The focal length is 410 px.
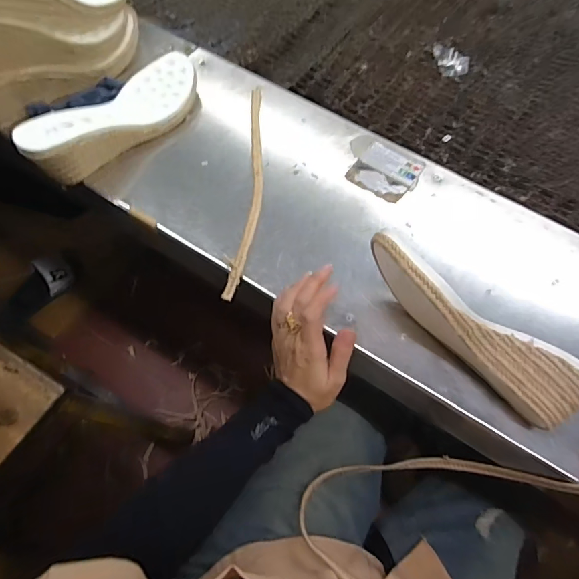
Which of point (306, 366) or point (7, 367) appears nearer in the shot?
point (306, 366)

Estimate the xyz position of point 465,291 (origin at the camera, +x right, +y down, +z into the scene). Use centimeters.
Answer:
(18.6, 0.2, 42.6)

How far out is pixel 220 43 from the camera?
2.033 ft

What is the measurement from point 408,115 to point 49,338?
1.130 meters

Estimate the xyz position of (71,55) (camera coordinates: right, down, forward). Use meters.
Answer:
(-0.255, -0.277, 0.501)

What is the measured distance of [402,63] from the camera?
62.8 cm

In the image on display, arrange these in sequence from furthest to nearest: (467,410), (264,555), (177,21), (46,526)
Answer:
(46,526), (177,21), (264,555), (467,410)

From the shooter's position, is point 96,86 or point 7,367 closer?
point 96,86

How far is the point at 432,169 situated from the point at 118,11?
0.454 meters

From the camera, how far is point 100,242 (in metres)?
1.262

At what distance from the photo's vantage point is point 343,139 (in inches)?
20.46

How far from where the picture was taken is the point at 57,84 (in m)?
0.510

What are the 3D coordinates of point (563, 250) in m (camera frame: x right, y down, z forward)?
(0.310, -0.044, 0.449)

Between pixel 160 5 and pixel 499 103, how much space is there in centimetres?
55.1

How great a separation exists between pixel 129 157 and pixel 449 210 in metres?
0.382

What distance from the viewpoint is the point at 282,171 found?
0.489 meters

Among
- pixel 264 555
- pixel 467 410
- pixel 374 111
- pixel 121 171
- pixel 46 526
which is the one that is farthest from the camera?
pixel 46 526

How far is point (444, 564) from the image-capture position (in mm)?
460

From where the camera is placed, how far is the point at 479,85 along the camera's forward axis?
615 mm

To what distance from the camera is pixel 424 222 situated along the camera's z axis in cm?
46.2

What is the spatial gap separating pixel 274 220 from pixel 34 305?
1126 millimetres

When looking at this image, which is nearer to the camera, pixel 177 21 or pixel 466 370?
pixel 466 370

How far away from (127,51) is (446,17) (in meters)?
0.517
